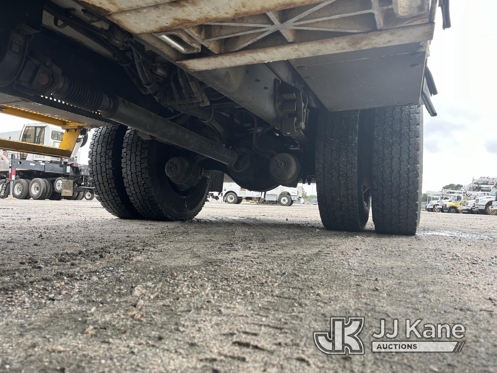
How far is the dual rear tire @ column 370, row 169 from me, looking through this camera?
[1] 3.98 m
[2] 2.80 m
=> [2]
